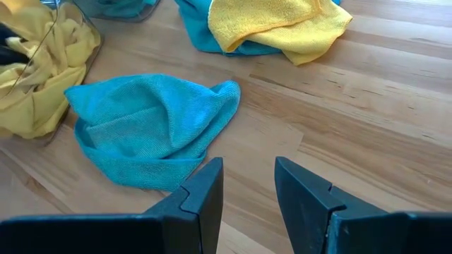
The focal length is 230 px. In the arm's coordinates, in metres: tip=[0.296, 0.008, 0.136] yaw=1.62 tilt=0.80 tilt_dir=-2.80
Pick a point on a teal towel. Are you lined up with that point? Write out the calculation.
Teal towel: pixel (152, 127)
Going straight down, the gripper lands at: (282, 197)
Error right in the picture ≈ -0.155 m
Error up in the picture ≈ 0.090 m
Picture right, in the arm's axes = (cos(yaw), sin(yaw)) = (cos(1.62), sin(1.62)) = (-0.049, 0.999)
Picture up, in the arm's axes = (-sin(yaw), cos(yaw)) = (-0.999, -0.049)
Move = error right · picture right + error up · picture up = -0.155 · (-0.049, 0.999) + 0.090 · (-0.999, -0.049) = (-0.082, -0.159) m
Target = tip + move = (0.296, 0.008) + (-0.082, -0.159) = (0.214, -0.151) m
Length of the move = √((-0.082)² + (-0.159)²) = 0.179 m
Lined up (within 0.02 m)? 0.179 ≥ 0.02, so no
